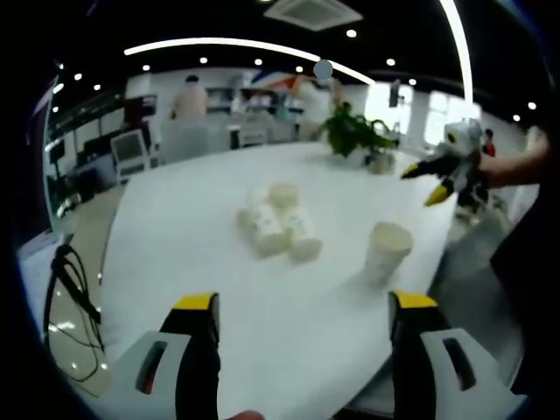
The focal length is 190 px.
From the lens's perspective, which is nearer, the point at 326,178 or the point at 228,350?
the point at 228,350

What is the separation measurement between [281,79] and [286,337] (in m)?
5.82

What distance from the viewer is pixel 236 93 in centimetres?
396.2

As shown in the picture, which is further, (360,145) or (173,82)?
(173,82)

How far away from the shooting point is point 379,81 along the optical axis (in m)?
4.12

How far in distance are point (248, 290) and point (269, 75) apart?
5.62 meters

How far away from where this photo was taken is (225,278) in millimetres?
282

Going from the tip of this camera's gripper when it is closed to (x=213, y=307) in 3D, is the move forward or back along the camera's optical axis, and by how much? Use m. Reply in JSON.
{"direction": "back", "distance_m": 0.039}

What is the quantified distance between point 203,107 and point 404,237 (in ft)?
8.40

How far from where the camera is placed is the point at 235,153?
40.52 inches

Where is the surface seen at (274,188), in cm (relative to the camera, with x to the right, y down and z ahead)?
(-5.0, -5.6, 40.2)

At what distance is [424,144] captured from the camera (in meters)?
3.98

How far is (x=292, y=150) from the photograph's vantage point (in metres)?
1.15

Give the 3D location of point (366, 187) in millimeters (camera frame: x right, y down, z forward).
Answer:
(263, -102, 675)

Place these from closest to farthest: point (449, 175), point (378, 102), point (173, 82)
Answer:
point (449, 175), point (173, 82), point (378, 102)

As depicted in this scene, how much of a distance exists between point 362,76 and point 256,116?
3610mm

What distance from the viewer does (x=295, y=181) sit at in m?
0.67

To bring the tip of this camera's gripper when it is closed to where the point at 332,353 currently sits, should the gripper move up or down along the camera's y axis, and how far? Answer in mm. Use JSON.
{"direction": "down", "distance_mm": 127}

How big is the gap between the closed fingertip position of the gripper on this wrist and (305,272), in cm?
19.3

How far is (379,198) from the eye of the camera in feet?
1.97

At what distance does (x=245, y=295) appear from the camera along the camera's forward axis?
0.849 ft

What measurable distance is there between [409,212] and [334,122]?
0.56 meters

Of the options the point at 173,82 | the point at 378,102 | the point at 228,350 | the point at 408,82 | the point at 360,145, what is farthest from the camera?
the point at 378,102

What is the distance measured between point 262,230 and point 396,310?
0.27m

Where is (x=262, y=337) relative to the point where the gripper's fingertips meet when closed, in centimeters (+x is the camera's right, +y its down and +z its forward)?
(-4.2, 11.0, 7.8)

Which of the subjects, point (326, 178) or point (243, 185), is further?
point (326, 178)

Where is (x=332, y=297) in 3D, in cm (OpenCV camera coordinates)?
(5.4, 12.8, 26.7)
